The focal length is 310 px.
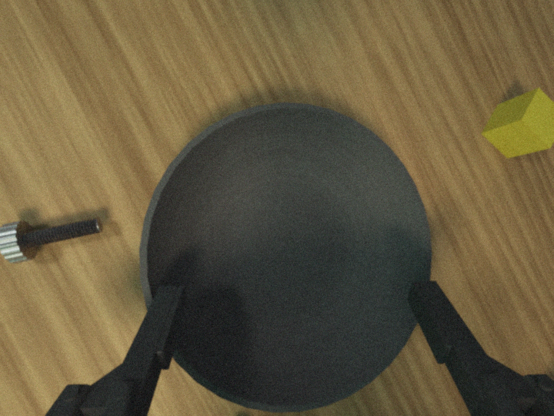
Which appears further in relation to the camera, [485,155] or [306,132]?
[485,155]

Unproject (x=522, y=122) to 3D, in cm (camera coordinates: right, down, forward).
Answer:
(16.4, -5.7, 20.5)

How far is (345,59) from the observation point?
0.207 metres

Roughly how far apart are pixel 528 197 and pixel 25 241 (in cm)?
32.9

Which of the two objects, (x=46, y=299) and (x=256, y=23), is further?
(x=256, y=23)

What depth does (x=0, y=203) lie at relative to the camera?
151mm

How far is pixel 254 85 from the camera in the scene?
19.0 cm

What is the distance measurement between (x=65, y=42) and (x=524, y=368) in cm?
36.6

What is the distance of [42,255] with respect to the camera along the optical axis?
15.4cm

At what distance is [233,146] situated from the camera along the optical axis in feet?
0.530

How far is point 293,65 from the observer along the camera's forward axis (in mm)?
197

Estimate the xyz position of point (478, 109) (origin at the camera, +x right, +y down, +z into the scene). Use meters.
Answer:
(0.153, -0.075, 0.233)

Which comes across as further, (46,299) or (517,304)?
(517,304)

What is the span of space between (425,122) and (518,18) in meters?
0.135

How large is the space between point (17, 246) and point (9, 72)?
91mm

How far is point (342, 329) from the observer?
177mm

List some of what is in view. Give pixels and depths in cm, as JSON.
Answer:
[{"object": "bolt", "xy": [26, 240], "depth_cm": 14.3}, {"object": "cube", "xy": [522, 124], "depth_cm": 20.6}, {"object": "bowl", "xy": [287, 256], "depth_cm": 18.2}]

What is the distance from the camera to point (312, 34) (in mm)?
202
